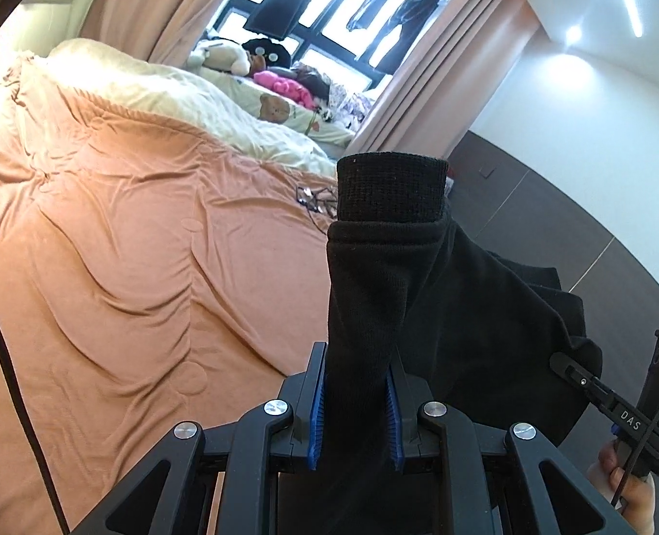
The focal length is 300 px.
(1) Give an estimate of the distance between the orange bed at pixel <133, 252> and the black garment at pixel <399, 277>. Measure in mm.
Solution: Approximately 509mm.
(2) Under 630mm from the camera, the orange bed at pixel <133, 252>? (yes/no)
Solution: Yes.
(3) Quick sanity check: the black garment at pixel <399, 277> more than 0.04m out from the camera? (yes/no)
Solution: Yes.
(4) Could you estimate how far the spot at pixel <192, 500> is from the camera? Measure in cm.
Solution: Approximately 4.7cm.
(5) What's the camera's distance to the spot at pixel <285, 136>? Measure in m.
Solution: Approximately 1.215m.
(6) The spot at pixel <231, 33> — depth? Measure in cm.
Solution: Approximately 156.6cm.
